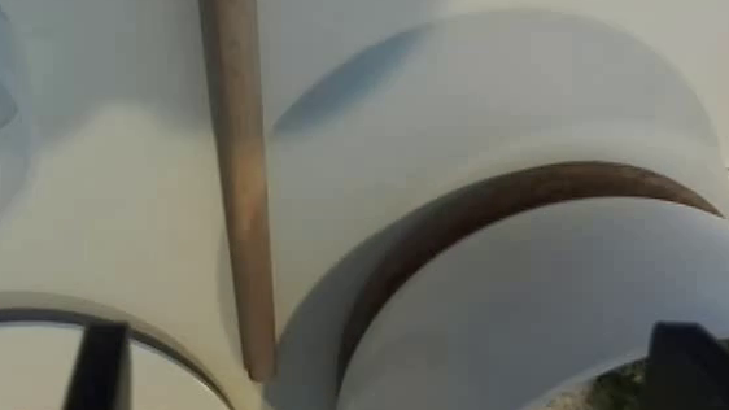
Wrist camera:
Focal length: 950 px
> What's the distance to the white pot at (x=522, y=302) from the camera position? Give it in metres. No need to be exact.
0.33 metres
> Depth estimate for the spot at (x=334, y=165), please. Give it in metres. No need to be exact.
0.37 metres
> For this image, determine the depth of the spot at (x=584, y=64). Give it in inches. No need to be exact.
15 inches
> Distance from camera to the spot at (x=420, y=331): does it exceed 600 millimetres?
no
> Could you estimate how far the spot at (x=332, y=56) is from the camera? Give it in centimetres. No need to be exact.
35 centimetres
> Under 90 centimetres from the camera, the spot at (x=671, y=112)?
yes
